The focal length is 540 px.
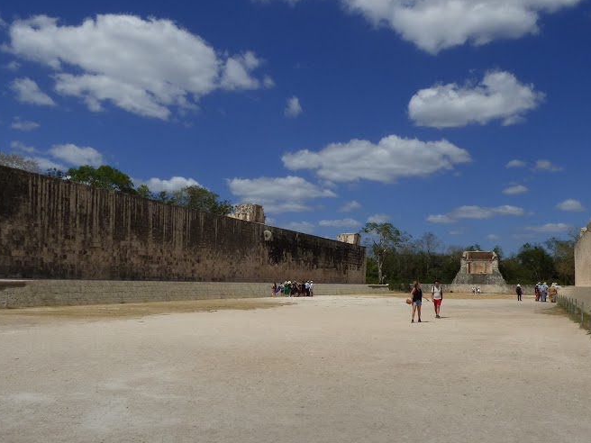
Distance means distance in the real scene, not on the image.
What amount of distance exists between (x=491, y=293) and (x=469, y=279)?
285 cm

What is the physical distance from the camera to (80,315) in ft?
45.2

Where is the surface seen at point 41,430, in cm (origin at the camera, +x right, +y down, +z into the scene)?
(-171, 142, 359)

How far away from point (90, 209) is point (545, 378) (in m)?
19.7

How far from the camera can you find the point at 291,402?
448cm

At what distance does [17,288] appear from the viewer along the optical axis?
52.7ft

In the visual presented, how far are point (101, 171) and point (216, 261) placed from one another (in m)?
17.4

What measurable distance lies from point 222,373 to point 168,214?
21.5m

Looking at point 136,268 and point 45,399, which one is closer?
point 45,399

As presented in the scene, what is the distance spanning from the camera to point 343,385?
5.19 metres

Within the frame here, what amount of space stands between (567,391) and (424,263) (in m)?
62.3

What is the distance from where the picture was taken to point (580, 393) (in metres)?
4.87

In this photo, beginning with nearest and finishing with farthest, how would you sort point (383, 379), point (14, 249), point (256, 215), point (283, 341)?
point (383, 379) → point (283, 341) → point (14, 249) → point (256, 215)

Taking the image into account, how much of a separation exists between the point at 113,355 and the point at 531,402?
16.5ft

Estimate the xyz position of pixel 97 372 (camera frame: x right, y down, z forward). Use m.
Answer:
(-2.12, 1.62, 5.74)

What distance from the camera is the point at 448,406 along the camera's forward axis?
4.38 meters

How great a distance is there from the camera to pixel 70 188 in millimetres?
21124

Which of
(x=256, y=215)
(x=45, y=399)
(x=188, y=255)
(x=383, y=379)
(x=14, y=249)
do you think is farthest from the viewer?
(x=256, y=215)

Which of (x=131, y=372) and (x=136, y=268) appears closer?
(x=131, y=372)

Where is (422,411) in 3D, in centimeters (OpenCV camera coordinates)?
(102, 154, 420)

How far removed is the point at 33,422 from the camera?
378 centimetres

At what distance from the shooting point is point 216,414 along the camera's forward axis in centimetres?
406

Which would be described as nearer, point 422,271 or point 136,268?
point 136,268
